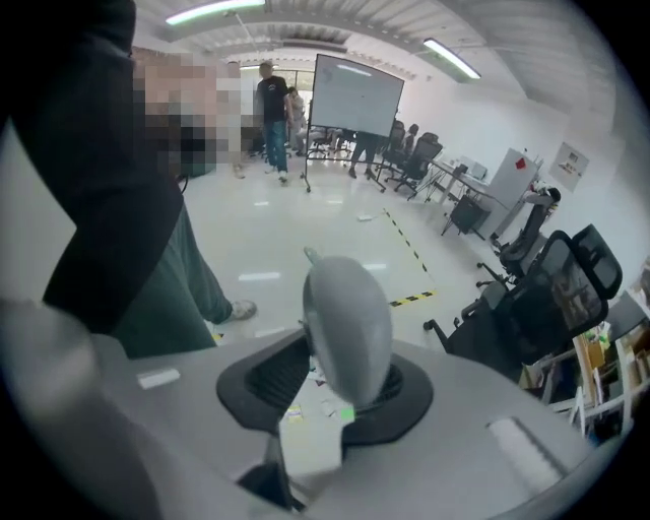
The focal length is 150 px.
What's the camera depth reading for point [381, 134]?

1.85 m.

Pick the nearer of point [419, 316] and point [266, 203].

Point [419, 316].

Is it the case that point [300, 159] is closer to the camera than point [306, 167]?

No.

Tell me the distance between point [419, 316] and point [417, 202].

2.10 m.

